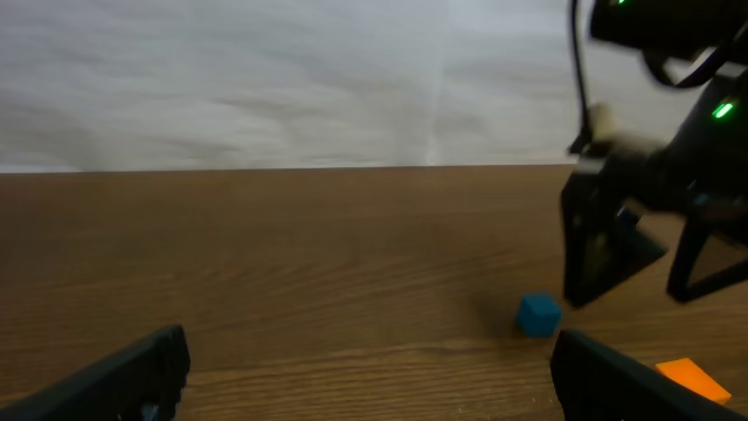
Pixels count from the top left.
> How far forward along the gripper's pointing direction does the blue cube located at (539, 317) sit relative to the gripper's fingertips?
194 mm
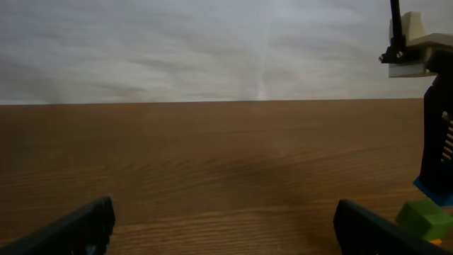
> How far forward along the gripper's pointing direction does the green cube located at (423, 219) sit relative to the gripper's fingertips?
102 mm
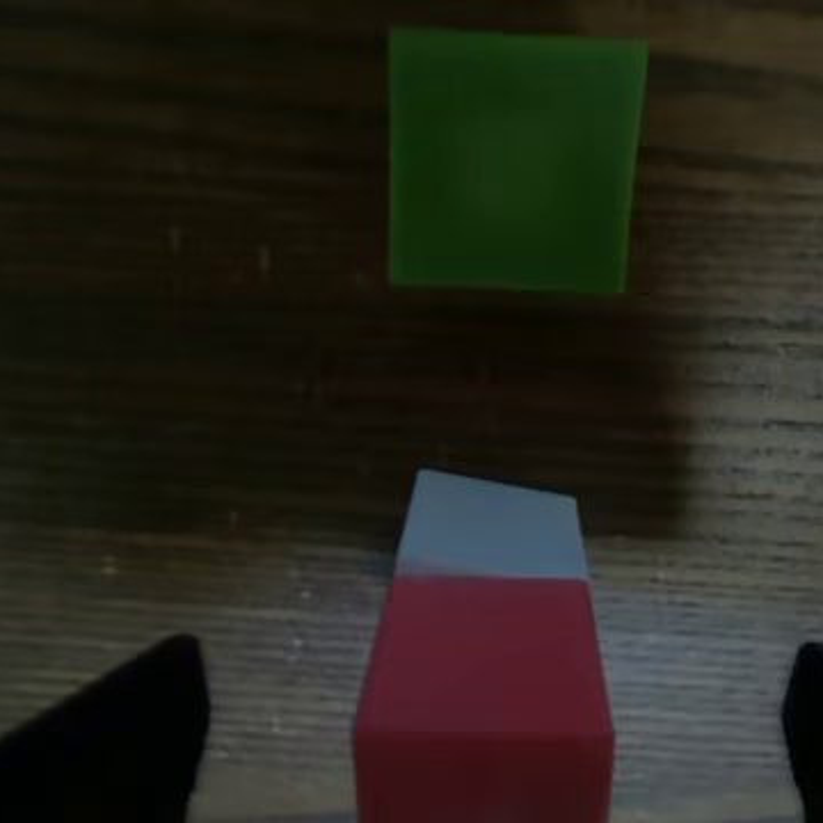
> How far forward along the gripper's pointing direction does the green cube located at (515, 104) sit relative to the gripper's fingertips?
12 mm
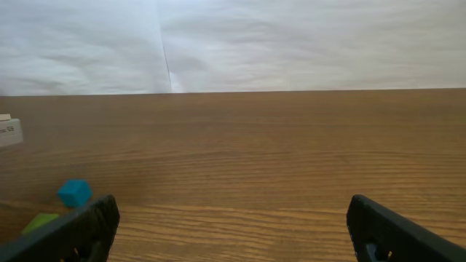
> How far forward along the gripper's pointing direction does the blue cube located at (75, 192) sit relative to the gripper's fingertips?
167 mm
